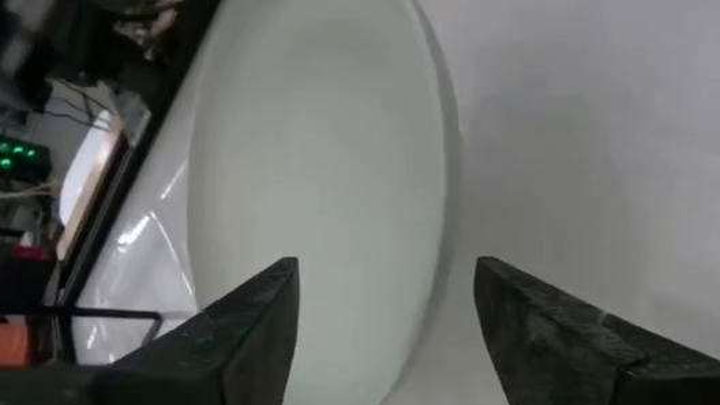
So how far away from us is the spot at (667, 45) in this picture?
19.2 centimetres

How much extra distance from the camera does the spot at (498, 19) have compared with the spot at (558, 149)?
3.9 centimetres

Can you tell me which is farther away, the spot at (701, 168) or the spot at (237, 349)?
the spot at (701, 168)

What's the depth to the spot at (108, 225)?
59.5 centimetres

